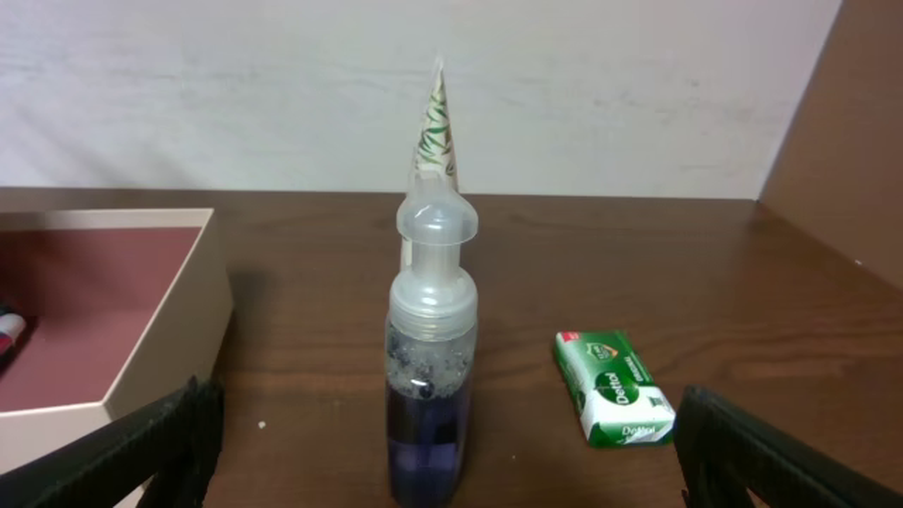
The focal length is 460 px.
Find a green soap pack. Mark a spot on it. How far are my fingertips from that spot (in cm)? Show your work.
Where the fingertips would meet: at (446, 420), depth ≈ 9.5 cm
Green soap pack: at (625, 411), depth ≈ 28.1 cm
Forward = object depth − fingertip depth = 28.1 − 9.5 = 18.6 cm
Right of the fingertips ≈ 11.0 cm
Down from the fingertips ≈ 6.4 cm
Total distance = √(forward² + right² + down²) = √(18.6² + 11.0² + 6.4²) = 22.5 cm
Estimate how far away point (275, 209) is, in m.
0.549
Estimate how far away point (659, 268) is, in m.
0.487
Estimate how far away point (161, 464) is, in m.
0.076
